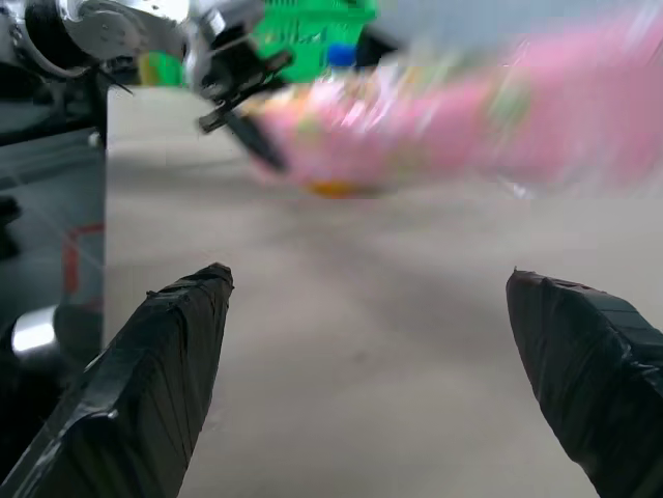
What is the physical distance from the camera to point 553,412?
3.09 inches

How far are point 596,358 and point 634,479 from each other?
0.057ft

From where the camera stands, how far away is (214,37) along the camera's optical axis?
1.073 ft

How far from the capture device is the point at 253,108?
349mm

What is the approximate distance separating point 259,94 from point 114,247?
0.195 metres

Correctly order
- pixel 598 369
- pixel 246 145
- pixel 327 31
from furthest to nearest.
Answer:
1. pixel 327 31
2. pixel 246 145
3. pixel 598 369

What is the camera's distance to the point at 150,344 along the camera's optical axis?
62mm

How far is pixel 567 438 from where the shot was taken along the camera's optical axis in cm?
7.4

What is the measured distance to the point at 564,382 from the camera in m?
0.075

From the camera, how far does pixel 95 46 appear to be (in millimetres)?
372

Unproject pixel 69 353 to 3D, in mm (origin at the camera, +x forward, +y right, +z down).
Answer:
(406, -260, 105)

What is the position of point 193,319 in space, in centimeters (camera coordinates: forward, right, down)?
(7.6, -2.5, 1.3)

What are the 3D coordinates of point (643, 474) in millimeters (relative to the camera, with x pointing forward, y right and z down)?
(60, 47, 34)

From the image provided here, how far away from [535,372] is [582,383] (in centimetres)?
1.6

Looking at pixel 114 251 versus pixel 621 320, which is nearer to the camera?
pixel 621 320

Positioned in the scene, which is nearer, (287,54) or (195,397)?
(195,397)

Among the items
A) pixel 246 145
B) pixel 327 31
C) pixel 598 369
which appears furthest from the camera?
pixel 327 31

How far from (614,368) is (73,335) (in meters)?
0.478

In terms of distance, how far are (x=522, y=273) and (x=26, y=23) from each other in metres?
0.465

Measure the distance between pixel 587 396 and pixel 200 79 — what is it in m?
0.367

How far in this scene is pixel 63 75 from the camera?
39.7 centimetres

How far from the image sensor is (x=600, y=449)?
0.066 metres

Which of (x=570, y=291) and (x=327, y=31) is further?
(x=327, y=31)
